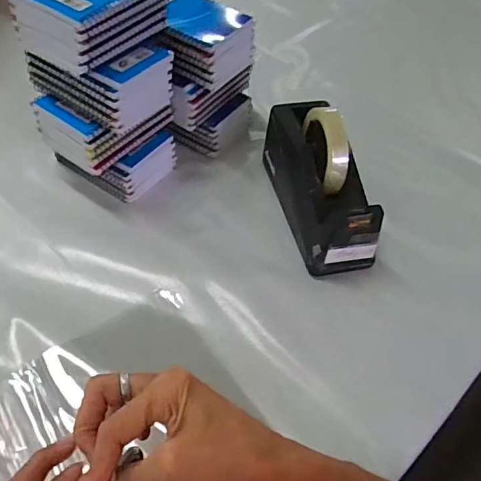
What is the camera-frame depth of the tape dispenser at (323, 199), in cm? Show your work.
Edges: (286, 103), (356, 270)
Actual span across the line of sight ≈ 20.7 cm
Span in the image = √((356 - 286)² + (270 - 103)²) = 181 px
Focal length ≈ 490 px
Depth = focal length × actual span / span in the image = 490 × 20.7 / 181 = 56.0 cm
